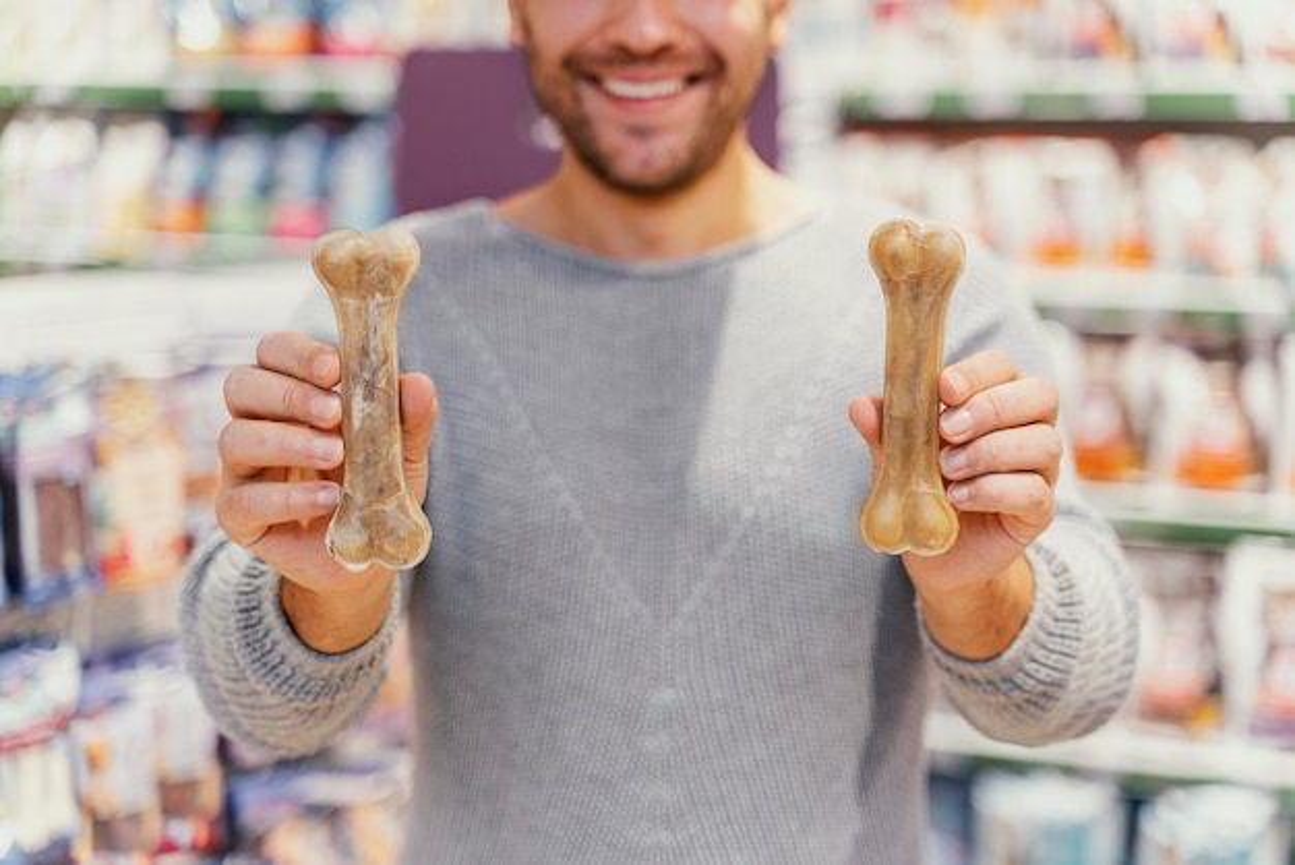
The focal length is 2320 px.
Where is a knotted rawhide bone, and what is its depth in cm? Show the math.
Position in the image: (373, 396)
Opposite edges: (360, 234), (381, 561)
Size in the image = √((381 − 360)² + (561 − 234)²) = 328 px
True size ≈ 14.5 cm
Distance from the camera = focal length × true size ÷ size in the image = 2320 × 14.5 ÷ 328 = 102.6 cm
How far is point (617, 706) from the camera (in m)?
1.233
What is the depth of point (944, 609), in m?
1.163
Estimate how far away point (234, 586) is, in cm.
118.5
